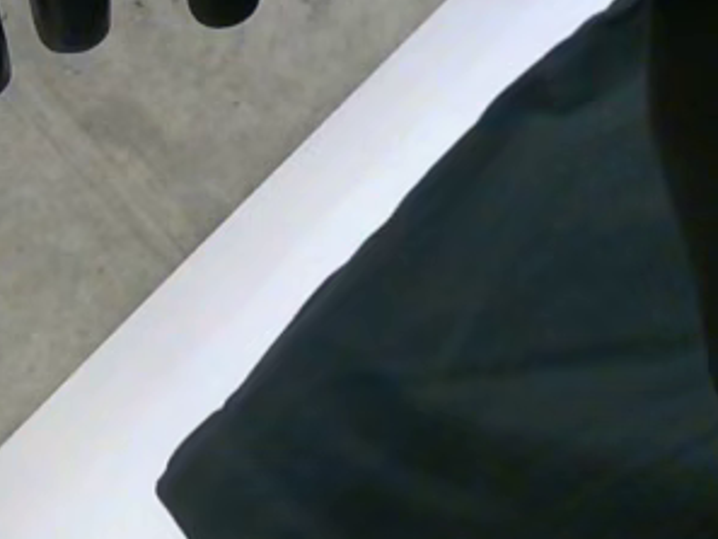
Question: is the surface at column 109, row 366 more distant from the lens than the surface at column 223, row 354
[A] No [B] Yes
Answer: [B] Yes

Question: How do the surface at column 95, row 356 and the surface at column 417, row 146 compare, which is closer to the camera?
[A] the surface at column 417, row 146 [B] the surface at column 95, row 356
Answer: [A] the surface at column 417, row 146

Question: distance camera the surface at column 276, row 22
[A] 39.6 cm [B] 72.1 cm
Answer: [B] 72.1 cm

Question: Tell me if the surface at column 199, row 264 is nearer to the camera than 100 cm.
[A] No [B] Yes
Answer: [B] Yes

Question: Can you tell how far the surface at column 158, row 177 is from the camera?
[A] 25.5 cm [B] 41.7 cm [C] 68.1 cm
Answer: [C] 68.1 cm

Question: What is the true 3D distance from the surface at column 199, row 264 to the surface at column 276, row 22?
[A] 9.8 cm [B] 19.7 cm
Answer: [B] 19.7 cm

